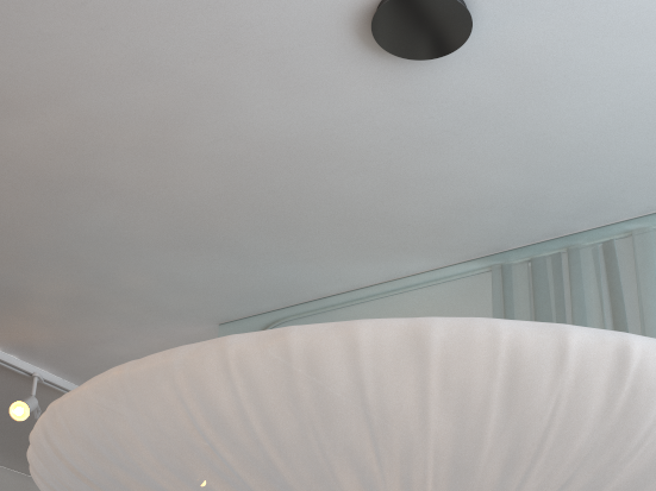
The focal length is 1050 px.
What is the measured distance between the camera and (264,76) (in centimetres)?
278

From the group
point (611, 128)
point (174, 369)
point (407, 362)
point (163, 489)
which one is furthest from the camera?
point (611, 128)

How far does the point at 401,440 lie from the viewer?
141 cm

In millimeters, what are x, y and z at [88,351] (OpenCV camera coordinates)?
(-992, 441, 4379)

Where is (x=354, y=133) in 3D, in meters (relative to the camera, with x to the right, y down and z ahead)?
(0.07, -0.31, 2.99)

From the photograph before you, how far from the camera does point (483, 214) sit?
3.34 meters

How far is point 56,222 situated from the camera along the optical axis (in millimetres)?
3468

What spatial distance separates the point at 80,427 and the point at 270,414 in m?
0.35

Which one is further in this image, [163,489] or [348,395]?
[163,489]

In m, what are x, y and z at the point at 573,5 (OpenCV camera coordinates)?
(0.57, -0.56, 2.52)

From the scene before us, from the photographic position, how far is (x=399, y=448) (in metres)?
1.42

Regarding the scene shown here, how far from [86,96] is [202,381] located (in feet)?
5.36

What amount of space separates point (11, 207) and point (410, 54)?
146cm

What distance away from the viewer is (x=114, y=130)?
3012mm

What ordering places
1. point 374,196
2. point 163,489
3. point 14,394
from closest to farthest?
point 163,489, point 374,196, point 14,394

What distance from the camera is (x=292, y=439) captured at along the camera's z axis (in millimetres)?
1436

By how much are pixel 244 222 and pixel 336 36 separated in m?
0.95

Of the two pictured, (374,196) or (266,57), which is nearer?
(266,57)

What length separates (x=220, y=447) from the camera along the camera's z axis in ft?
4.85

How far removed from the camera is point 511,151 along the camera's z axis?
120 inches

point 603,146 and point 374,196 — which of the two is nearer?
point 603,146

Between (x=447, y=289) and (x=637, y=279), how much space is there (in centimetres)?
66

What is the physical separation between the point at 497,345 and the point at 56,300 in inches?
114
